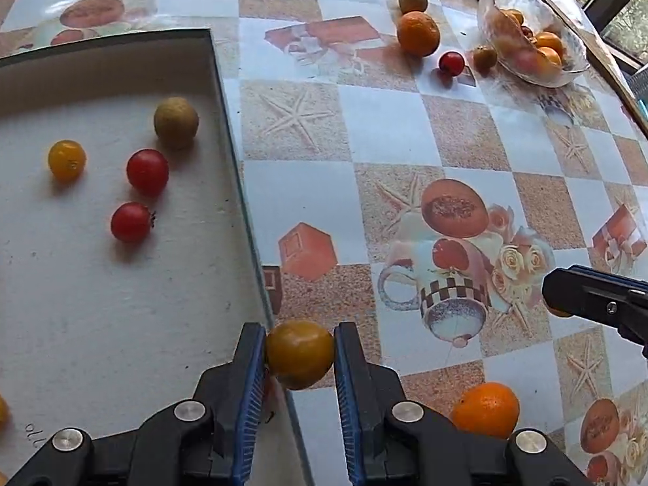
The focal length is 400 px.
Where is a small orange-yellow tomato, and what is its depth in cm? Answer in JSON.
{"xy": [300, 354], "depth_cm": 11.2}
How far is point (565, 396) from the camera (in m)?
0.22
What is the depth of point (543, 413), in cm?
20.8
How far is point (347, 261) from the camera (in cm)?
21.8
